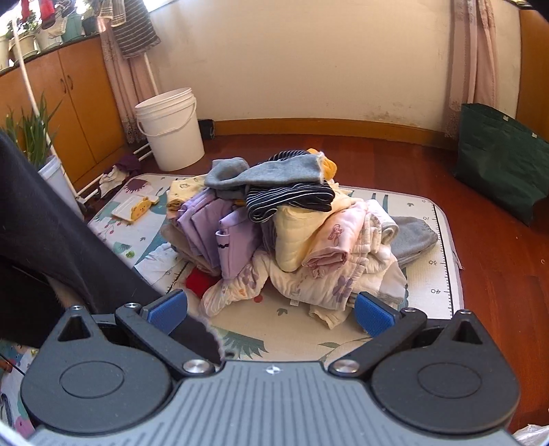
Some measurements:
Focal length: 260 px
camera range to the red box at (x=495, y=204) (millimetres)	no red box in this image
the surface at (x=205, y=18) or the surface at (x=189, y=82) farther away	surface at (x=189, y=82)
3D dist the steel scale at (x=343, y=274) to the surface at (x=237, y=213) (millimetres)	no steel scale in view
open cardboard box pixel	can't see any open cardboard box
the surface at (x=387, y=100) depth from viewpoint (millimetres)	1111
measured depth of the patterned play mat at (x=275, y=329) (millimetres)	557
